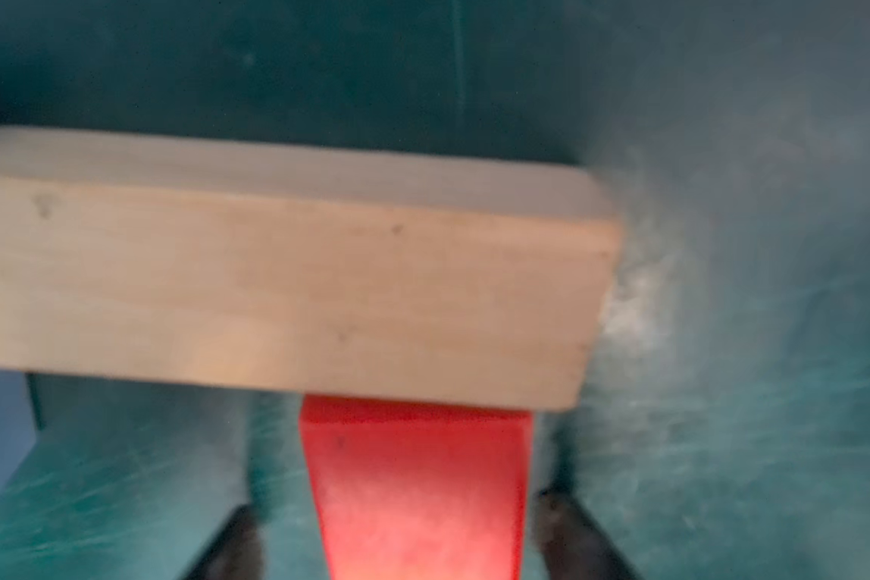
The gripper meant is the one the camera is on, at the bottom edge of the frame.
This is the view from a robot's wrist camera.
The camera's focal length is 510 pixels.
Specify the displacement of the fingertips to the red block located at (414,532), resolved along the gripper's left-right, up-down and forward-back axes. Roughly is fine.
0 inches to the left, then 1 inch up, then 0 inches back

